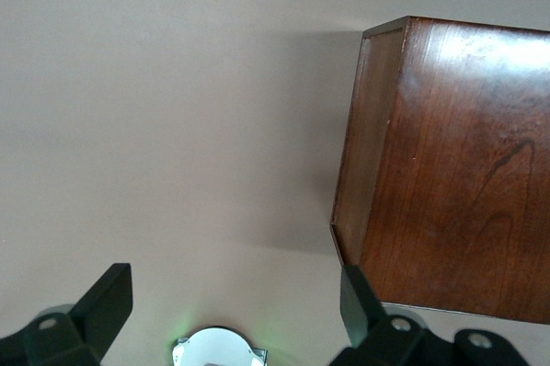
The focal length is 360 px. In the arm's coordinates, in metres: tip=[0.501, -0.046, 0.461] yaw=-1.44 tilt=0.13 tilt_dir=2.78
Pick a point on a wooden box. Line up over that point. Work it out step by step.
Wooden box: at (442, 205)
Going straight down, the gripper lands at: (269, 131)
Error right in the image ≈ 0.208 m
Error up in the image ≈ -0.058 m
Image right, in the arm's axes = (cos(yaw), sin(yaw)) = (cos(-1.44), sin(-1.44)) = (0.130, -0.991)
Image up, in the arm's axes = (-sin(yaw), cos(yaw)) = (0.991, 0.130)
Move = error right × image right + error up × image up = 0.208 × (0.130, -0.991) + (-0.058) × (0.991, 0.130) = (-0.030, -0.214) m
Target = tip + move = (0.501, -0.046) + (-0.030, -0.214) = (0.471, -0.260) m
Length of the move = √((-0.030)² + (-0.214)²) = 0.216 m
Lined up before moving (within 0.02 m)? 0.216 ≥ 0.02, so no
